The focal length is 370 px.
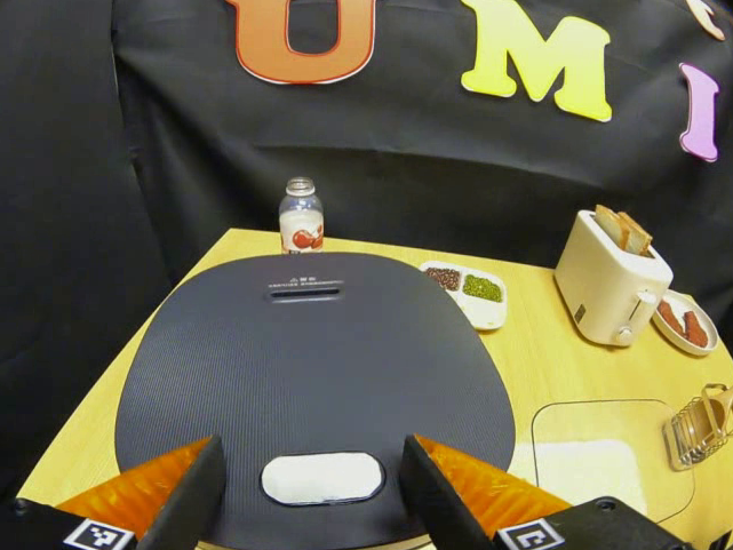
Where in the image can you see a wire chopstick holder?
(698,429)

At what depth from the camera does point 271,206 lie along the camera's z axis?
0.731m

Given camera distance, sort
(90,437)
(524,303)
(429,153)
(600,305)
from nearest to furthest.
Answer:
1. (90,437)
2. (600,305)
3. (524,303)
4. (429,153)

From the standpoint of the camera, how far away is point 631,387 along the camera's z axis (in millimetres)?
405

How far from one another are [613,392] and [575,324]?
156mm

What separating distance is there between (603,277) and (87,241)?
924mm

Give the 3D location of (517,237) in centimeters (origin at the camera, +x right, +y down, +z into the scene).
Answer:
(33.1, -9.6, 74.9)

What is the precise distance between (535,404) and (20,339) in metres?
0.876

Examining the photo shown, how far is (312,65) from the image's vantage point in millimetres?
579

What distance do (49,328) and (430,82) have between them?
93.5cm

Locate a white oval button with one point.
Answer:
(321, 478)

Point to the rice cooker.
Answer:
[317,363]

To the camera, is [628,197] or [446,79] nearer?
[446,79]

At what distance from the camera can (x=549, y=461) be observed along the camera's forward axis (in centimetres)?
31.1

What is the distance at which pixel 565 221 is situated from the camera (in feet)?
2.371

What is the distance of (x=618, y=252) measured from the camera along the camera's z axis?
1.391ft

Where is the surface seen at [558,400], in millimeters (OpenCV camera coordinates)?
(245, 171, 386)

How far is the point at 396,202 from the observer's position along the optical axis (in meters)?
0.719

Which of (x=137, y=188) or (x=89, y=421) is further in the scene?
(x=137, y=188)

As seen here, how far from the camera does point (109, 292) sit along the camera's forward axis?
674mm
